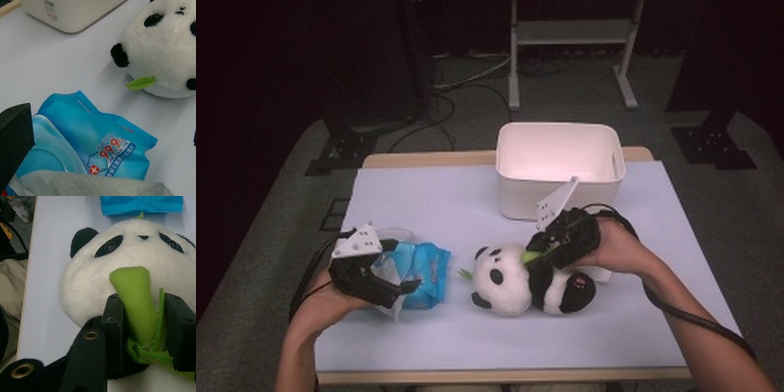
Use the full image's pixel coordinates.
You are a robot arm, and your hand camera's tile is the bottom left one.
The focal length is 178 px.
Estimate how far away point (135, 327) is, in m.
0.09
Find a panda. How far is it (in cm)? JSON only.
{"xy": [134, 251], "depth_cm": 13.0}
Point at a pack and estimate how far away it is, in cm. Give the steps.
Position in the image: (140, 204)
Edges: (101, 205), (183, 205)
Apparent span = 183 - 101 = 82 px
Physical span ≈ 11.0 cm
Depth = focal length * physical span / apparent span = 178 * 11.0 / 82 = 23.9 cm
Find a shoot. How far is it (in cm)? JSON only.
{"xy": [138, 306], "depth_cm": 9.3}
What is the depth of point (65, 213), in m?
0.28
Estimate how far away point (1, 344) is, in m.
0.31
